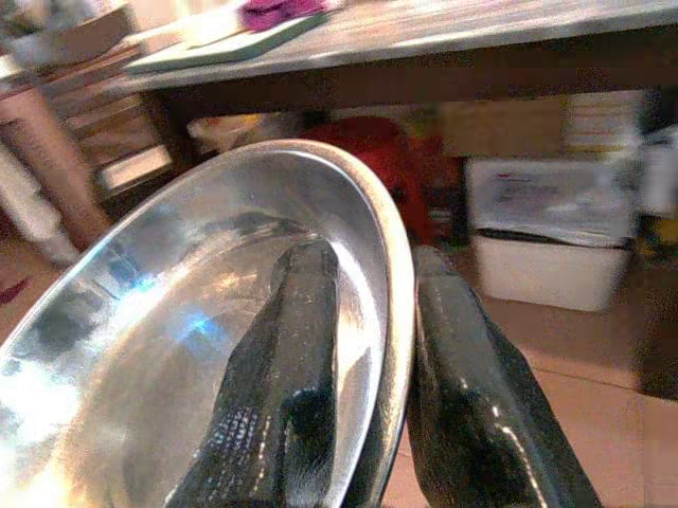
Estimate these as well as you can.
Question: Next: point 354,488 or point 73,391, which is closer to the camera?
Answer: Point 354,488.

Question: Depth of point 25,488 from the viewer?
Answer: Approx. 0.147 metres.

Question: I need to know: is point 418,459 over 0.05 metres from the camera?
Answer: Yes.

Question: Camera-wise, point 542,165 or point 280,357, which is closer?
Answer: Point 280,357.

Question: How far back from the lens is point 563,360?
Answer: Approx. 0.909 metres.

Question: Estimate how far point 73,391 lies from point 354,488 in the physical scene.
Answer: Approx. 0.154 metres.

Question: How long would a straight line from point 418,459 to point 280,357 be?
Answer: Approx. 0.033 metres.

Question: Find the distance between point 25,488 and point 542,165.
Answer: Approx. 1.093 metres.

